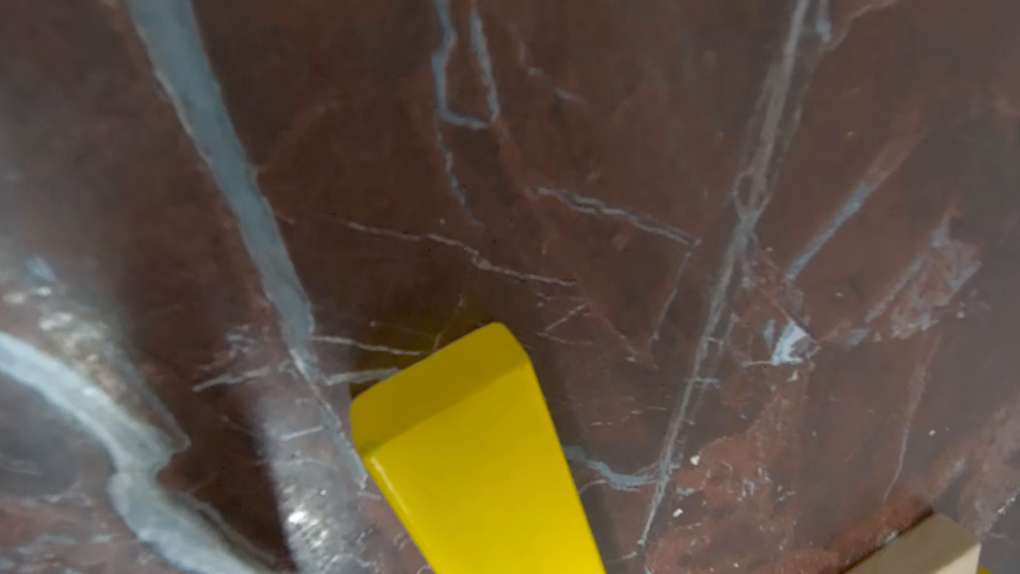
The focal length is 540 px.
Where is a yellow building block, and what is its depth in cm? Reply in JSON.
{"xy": [459, 448], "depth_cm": 8.5}
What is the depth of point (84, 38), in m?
0.062
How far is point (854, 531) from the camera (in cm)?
17.0
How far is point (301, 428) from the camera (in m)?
0.092
